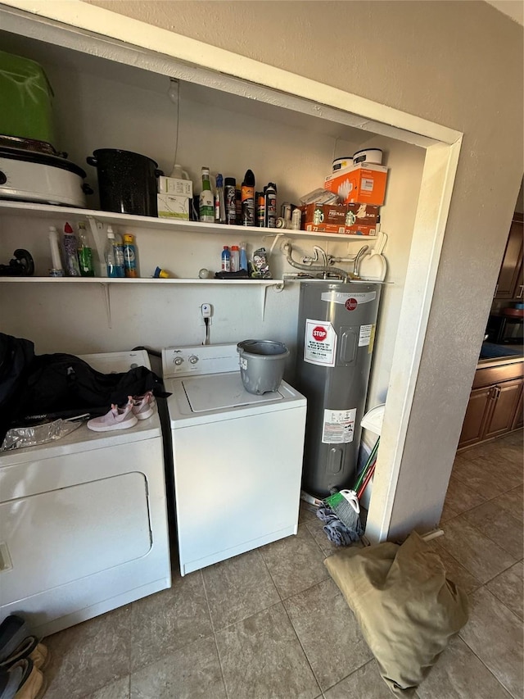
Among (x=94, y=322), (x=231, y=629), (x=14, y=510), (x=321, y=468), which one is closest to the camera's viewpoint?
(x=14, y=510)

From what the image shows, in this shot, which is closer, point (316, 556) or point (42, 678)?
point (42, 678)

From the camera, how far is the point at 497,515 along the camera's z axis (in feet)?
6.37

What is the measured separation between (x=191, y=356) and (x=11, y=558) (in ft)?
3.56

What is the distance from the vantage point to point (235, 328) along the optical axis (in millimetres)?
1922

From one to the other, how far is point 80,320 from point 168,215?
2.36 ft

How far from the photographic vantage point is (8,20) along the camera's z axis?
601mm

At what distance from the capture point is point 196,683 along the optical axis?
3.60ft

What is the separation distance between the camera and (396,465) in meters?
1.42

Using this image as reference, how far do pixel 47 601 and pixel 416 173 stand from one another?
2.60 meters

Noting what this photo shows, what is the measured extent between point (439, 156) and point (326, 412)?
4.34 ft

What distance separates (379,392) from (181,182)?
169cm

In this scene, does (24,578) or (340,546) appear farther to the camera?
(340,546)

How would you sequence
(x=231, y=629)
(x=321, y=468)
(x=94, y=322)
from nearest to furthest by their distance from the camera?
(x=231, y=629) < (x=94, y=322) < (x=321, y=468)

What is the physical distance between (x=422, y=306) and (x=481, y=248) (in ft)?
1.19

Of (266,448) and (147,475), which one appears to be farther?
(266,448)

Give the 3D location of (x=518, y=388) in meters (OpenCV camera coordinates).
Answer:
(2.28, 0.34, 2.61)

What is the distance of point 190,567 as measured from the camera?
4.78ft

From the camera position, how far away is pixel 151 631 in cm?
125

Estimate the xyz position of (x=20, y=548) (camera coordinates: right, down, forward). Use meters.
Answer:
(-0.88, 0.73, 1.07)

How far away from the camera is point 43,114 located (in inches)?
44.9

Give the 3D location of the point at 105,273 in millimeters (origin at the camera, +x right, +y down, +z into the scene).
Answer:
(-814, -395, 1525)

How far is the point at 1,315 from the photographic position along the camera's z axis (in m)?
1.40
